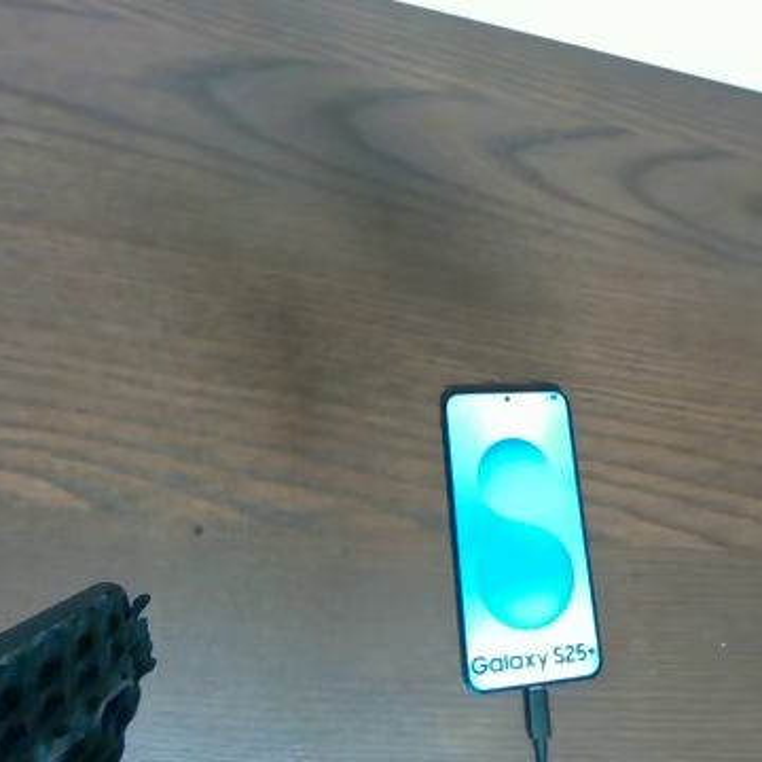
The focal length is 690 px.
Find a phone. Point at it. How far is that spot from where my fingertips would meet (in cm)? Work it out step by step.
Where the fingertips would meet: pixel (455, 625), depth ≈ 9.5 cm
Phone: pixel (515, 506), depth ≈ 37.4 cm
Forward = object depth - fingertip depth = 37.4 - 9.5 = 27.9 cm
Right of the fingertips ≈ 2.9 cm
Down from the fingertips ≈ 3.4 cm
Total distance = √(forward² + right² + down²) = √(27.9² + 2.9² + 3.4²) = 28.3 cm
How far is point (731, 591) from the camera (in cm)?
40.4
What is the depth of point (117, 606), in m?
0.095
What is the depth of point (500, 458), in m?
0.380
